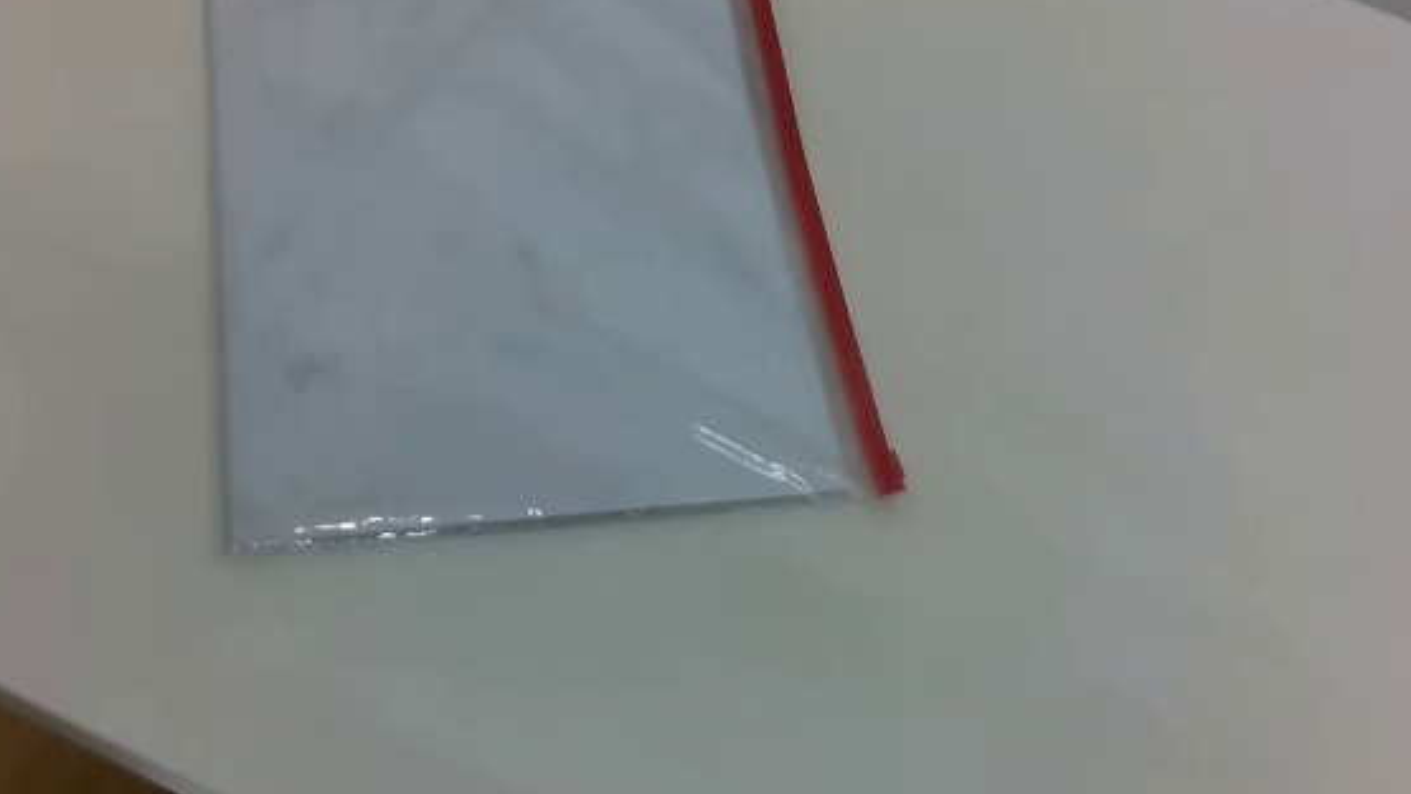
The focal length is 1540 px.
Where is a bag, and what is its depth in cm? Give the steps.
Position in the image: (496, 239)
Edges: (212, 236), (809, 187)
Apparent size = √((809 - 212)² + (236 - 187)²) = 599 px
Physical size ≈ 23.4 cm
Depth = focal length · physical size / apparent size = 1540 · 23.4 / 599 = 60.2 cm
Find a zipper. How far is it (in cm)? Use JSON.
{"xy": [810, 209], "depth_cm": 61.9}
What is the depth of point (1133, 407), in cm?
58.5
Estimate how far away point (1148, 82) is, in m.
0.67
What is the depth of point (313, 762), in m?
0.48
